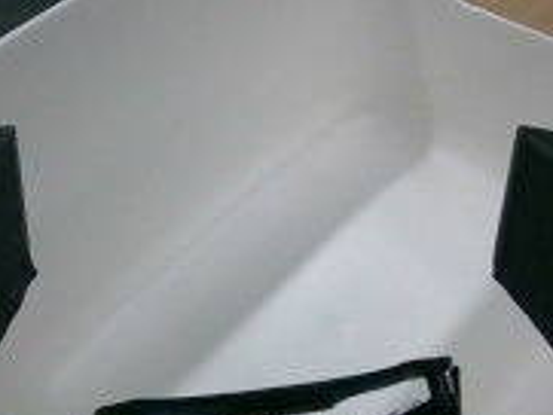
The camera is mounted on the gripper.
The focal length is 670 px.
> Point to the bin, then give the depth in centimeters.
(374, 227), 33cm
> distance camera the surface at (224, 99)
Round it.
29cm.
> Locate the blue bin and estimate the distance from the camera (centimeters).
Not visible.
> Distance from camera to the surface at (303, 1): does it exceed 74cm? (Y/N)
N.
